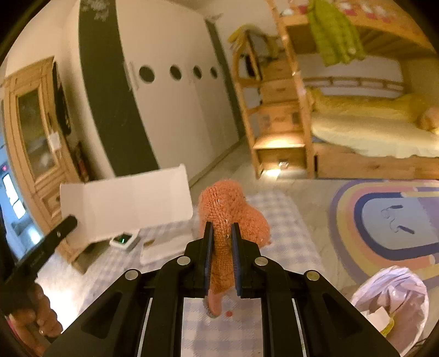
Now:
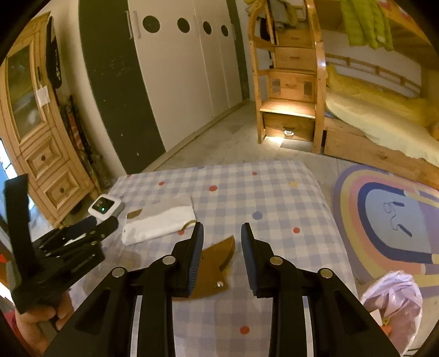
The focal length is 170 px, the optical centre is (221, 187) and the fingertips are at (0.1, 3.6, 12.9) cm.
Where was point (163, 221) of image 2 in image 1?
[171, 246]
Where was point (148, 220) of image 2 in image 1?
[159, 246]
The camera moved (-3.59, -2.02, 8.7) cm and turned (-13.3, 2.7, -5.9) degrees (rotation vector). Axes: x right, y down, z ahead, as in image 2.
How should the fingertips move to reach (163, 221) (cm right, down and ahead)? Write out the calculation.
Match in image 1: (171, 246)
Lens distortion: too large to triangulate
Estimated depth ≈ 24.9 cm
Right of the camera ≈ -9.1 cm
Down from the camera ≈ 5.3 cm
Offset = (right, down, depth) - fingertips = (-9.1, 5.3, 24.9) - (0.1, 3.6, 12.9) = (-9.2, 1.7, 12.0) cm
Is that point where the fingertips would close? no
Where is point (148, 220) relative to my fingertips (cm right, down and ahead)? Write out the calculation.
Match in image 1: (159, 246)
Lens distortion: too large to triangulate
Estimated depth ≈ 25.4 cm
Right of the camera ≈ -12.0 cm
Down from the camera ≈ 5.4 cm
Offset = (right, down, depth) - fingertips = (-12.0, 5.4, 25.4) - (0.1, 3.6, 12.9) = (-12.1, 1.8, 12.5) cm
Is that point where the fingertips would close? no
